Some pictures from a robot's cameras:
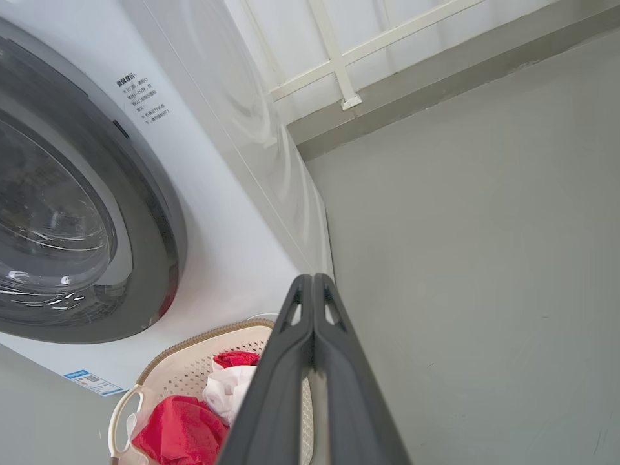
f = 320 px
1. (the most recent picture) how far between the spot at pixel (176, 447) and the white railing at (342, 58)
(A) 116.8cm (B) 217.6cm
(A) 116.8cm
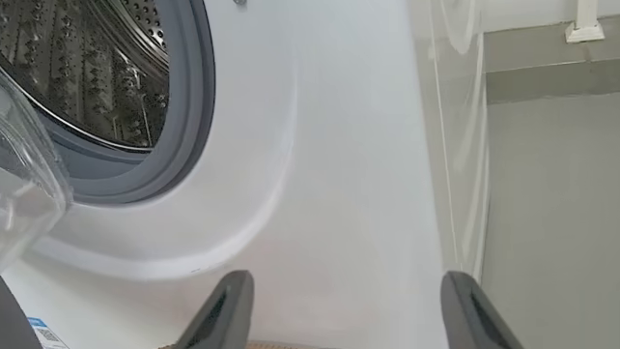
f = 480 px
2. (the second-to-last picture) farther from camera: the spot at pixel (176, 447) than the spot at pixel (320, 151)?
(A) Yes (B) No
(B) No
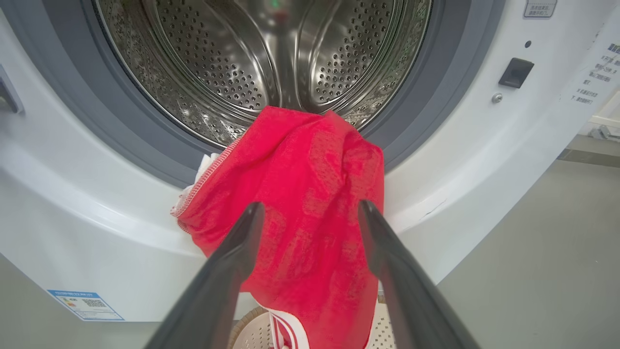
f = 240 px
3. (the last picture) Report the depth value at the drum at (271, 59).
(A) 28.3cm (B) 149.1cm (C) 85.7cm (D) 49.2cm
(D) 49.2cm
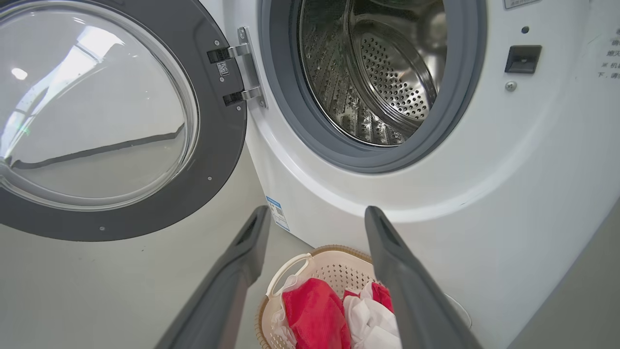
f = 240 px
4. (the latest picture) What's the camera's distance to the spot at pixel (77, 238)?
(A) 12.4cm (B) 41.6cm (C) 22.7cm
(B) 41.6cm
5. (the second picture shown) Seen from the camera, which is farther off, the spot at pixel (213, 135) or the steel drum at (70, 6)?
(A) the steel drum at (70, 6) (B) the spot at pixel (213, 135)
(A) the steel drum at (70, 6)
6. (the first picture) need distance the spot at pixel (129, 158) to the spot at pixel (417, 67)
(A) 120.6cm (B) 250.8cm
(A) 120.6cm
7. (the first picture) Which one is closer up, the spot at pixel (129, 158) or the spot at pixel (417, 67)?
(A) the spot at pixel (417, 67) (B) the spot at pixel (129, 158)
(B) the spot at pixel (129, 158)
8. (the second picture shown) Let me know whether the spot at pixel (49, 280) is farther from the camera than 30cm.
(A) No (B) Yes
(B) Yes
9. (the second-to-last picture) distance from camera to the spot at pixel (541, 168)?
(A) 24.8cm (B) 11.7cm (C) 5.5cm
(A) 24.8cm
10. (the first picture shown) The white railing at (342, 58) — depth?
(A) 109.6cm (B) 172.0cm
(A) 109.6cm
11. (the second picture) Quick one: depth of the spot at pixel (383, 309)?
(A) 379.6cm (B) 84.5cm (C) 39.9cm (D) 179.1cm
(C) 39.9cm
